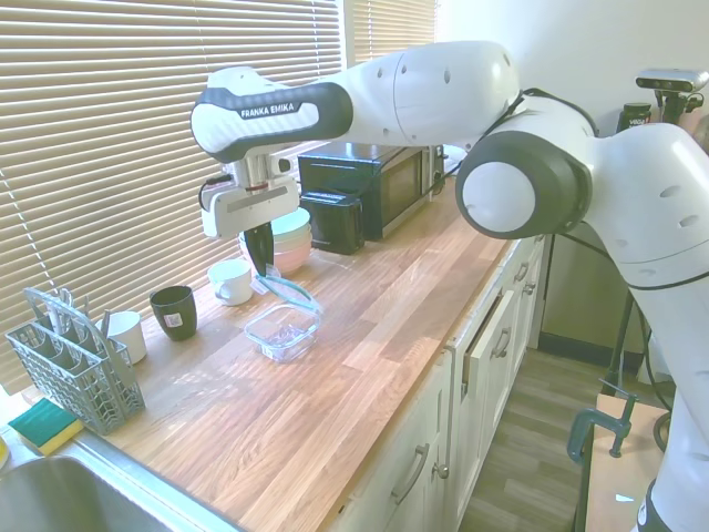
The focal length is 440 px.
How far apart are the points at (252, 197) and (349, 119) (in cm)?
31.3
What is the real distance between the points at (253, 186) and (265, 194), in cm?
4.1
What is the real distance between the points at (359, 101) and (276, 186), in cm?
33.8
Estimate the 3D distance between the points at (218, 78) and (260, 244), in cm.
27.9
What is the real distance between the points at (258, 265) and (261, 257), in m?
0.024
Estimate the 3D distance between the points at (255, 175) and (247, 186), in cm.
2.7
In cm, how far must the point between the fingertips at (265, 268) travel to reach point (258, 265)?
1.5
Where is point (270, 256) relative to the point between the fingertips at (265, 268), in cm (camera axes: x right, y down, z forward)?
1.2, -2.3, -0.9
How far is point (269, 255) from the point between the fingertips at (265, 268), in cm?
2.9
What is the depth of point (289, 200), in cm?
81.8
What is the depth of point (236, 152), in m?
0.579
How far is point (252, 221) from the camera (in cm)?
75.4
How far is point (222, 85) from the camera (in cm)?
66.2
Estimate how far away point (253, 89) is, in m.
0.607
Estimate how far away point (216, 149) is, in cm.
58.3
